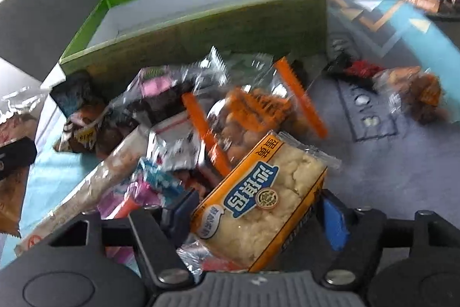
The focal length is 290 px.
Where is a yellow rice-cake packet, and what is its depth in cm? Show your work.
Position in the image: (266, 197)
Opposite edges: (229, 174), (297, 223)
Size in the image = sqrt((297 - 229)**2 + (223 - 174)**2) = 84 px
Actual size ~ 3.7 cm
Depth = focal length * actual size / size in the image = 290 * 3.7 / 84 = 12.8 cm
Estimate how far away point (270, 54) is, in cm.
27.6
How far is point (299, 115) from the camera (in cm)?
19.0
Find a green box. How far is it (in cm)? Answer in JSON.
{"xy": [216, 33], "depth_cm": 24.9}
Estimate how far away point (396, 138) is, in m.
0.20
